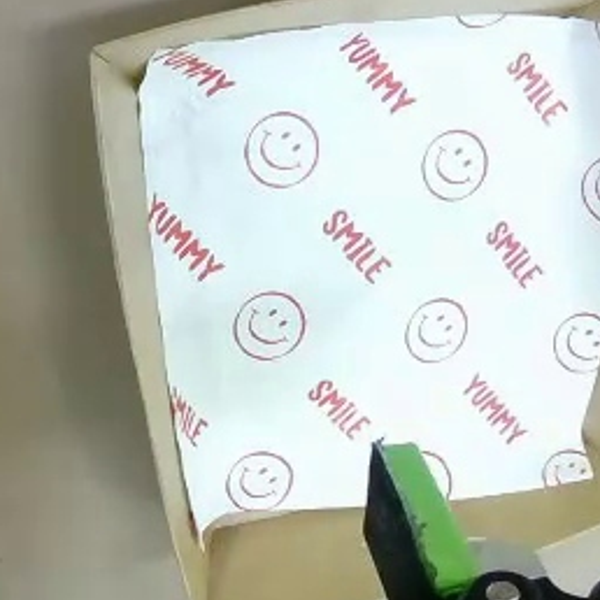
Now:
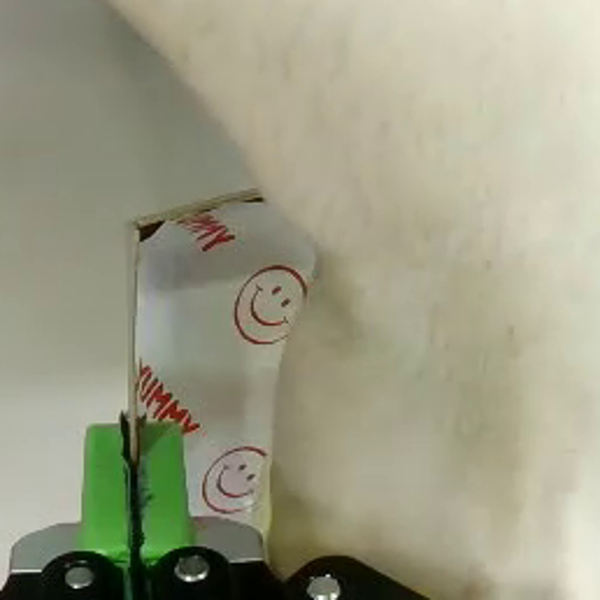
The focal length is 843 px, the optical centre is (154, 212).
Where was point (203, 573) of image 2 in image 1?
on the gripper
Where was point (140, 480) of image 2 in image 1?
on the gripper
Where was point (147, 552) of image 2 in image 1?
on the gripper
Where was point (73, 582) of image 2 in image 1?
on the gripper
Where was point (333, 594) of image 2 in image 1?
on the gripper
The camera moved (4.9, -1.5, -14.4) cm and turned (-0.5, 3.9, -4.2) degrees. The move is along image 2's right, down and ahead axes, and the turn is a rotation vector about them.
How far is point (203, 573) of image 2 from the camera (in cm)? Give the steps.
In image 1: it moves with the camera, so can't triangulate
Depth: about 10.1 cm
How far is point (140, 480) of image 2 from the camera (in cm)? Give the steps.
In image 1: it moves with the camera, so can't triangulate
Depth: about 12.6 cm
